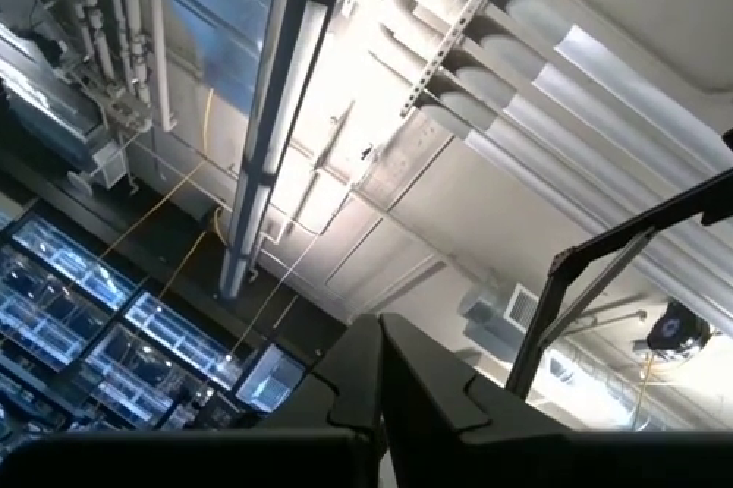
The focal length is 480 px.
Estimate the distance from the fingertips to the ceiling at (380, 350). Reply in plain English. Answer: The ceiling at (380, 350) lies roughly 2.2cm from the fingertips.
